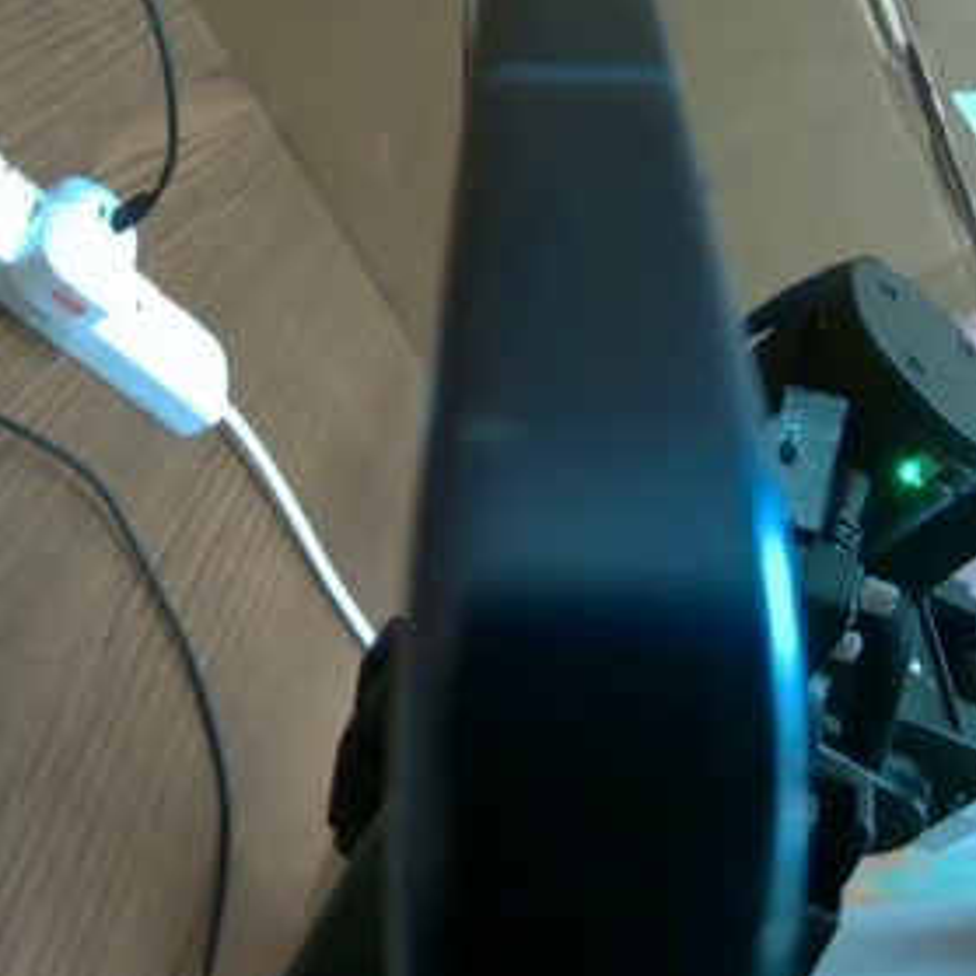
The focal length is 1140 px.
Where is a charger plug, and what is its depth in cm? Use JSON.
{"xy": [33, 246], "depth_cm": 52.0}
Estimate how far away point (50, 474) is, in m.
0.530
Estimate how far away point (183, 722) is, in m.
0.546
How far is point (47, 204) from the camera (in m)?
0.535
